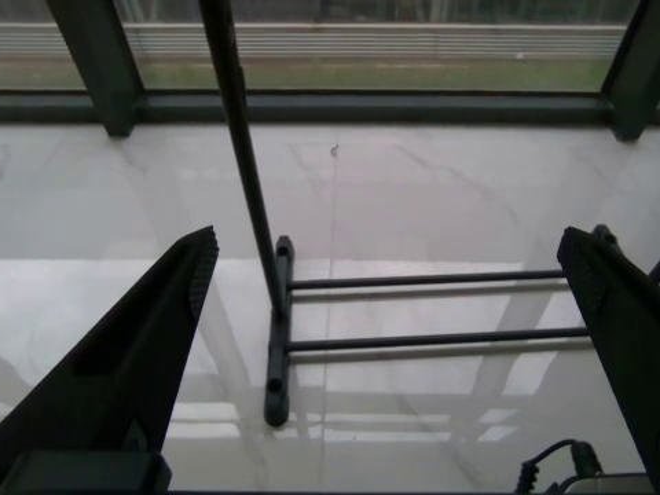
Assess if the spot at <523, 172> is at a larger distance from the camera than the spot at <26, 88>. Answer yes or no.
no
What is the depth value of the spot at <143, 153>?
Somewhere near 1.25 m.
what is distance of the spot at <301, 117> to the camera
The camera is 1.32 m from the spot at <301, 117>.
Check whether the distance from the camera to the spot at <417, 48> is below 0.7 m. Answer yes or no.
no
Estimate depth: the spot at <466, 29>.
I'd say 1.22 m.
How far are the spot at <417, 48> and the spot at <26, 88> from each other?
The distance is about 1.16 m.
